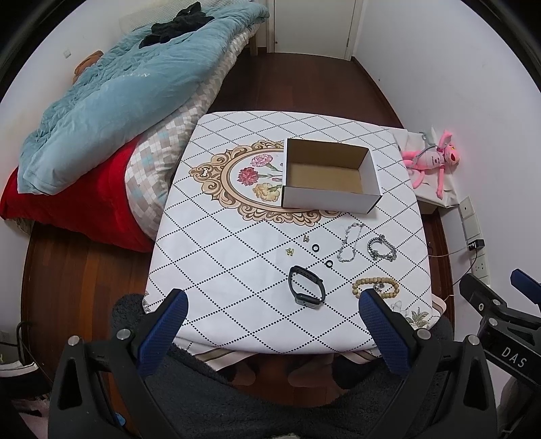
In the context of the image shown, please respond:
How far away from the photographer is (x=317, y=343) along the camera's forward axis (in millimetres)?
298

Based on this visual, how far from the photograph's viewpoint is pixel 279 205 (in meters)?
0.396

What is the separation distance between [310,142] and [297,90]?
49.40 inches

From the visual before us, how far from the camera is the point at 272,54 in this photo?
64.09 inches

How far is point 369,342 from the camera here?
294 millimetres

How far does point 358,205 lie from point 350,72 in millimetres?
1995

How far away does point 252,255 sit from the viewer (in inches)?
14.08

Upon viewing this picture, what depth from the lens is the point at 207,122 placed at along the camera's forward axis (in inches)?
19.58

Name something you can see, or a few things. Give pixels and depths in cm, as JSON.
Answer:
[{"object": "black wristband", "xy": [306, 286], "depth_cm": 33.7}]

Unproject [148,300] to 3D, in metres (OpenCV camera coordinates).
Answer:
(-0.228, 0.131, 0.320)

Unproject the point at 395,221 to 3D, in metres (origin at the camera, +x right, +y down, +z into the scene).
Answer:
(0.262, -0.018, 0.385)

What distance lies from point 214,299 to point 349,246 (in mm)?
259

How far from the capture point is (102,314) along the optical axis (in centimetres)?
66.8

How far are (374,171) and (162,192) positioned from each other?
46.3 centimetres

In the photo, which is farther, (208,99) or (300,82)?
(300,82)

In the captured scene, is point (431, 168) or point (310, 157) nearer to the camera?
point (310, 157)

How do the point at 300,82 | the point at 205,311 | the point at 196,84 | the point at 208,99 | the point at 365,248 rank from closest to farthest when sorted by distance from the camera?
the point at 205,311
the point at 365,248
the point at 196,84
the point at 208,99
the point at 300,82

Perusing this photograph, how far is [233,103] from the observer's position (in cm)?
120.4
